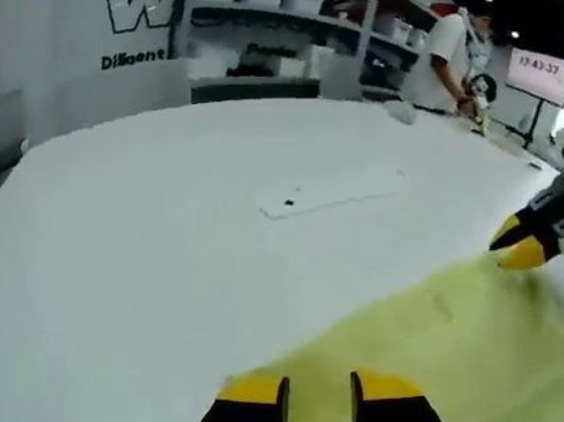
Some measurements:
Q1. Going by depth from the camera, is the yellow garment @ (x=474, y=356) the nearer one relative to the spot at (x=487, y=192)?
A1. Yes

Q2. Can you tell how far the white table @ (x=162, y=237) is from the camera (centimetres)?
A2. 24.8 centimetres

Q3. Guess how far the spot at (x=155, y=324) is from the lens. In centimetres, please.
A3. 16.9 centimetres

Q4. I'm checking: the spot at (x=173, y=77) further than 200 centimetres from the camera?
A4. No

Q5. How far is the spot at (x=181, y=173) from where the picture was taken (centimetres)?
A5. 36.2 centimetres

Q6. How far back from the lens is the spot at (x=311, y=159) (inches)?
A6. 16.9 inches

